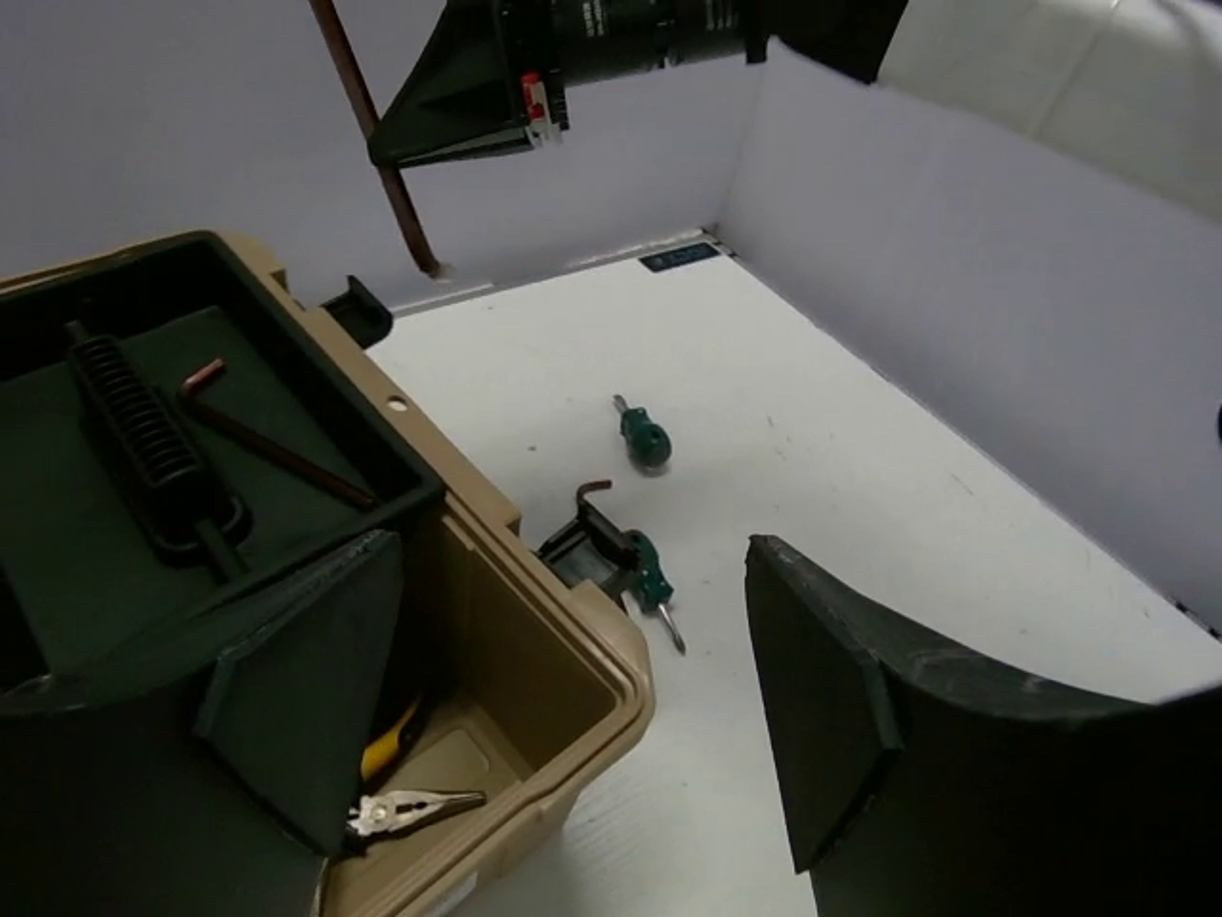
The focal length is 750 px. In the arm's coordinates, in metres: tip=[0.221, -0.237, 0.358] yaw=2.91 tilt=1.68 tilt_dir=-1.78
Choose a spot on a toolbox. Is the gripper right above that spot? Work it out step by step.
Toolbox: at (537, 663)
Going straight down, the gripper lands at: (500, 855)
Error right in the picture ≈ 0.011 m
Error up in the picture ≈ 0.104 m
Picture right, in the arm's axes = (cos(yaw), sin(yaw)) = (cos(2.91), sin(2.91)) = (-0.973, 0.230)
Picture up, in the arm's axes = (-sin(yaw), cos(yaw)) = (-0.230, -0.973)
Move = error right * picture right + error up * picture up = 0.011 * (-0.973, 0.230) + 0.104 * (-0.230, -0.973) = (-0.035, -0.099) m
Target = tip + move = (0.221, -0.237) + (-0.035, -0.099) = (0.186, -0.336) m
Distance to move = sqrt((-0.035)^2 + (-0.099)^2) = 0.105 m
Lined up (within 0.02 m)? 0.105 >= 0.02, so no
